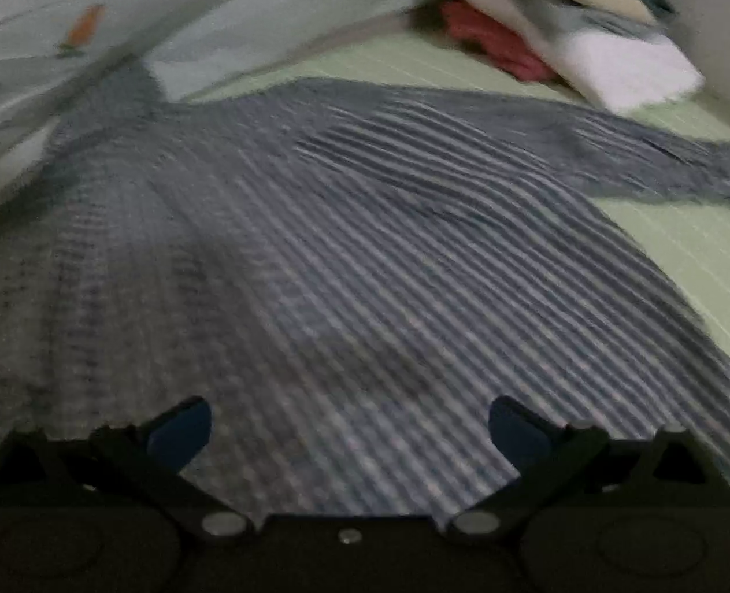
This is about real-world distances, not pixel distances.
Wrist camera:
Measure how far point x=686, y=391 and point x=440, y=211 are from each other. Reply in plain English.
The 3D distance between point x=686, y=391 and point x=440, y=211 comes to 7.5 inches.
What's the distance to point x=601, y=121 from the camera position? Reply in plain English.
The estimated depth of point x=601, y=121 from the camera is 13.1 inches.
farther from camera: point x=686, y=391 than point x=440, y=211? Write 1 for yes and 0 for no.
0
